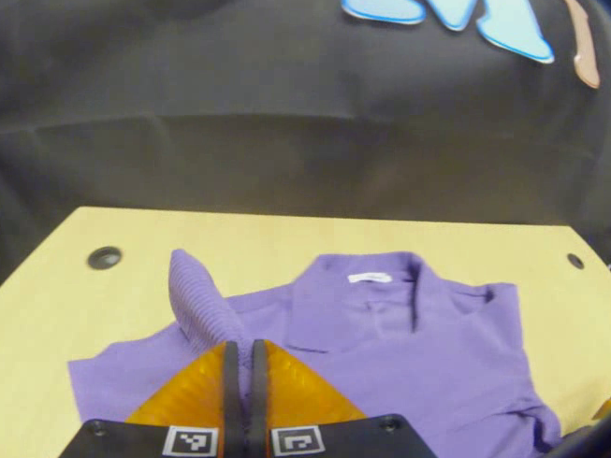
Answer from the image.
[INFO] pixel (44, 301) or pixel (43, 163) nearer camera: Pixel (44, 301).
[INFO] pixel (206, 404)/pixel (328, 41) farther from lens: Pixel (328, 41).
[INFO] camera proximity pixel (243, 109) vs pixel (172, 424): Pixel (172, 424).
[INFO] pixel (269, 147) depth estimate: 17.9 inches.
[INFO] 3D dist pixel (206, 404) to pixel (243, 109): 17.4 inches.
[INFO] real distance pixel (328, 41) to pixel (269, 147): 8.5 inches.
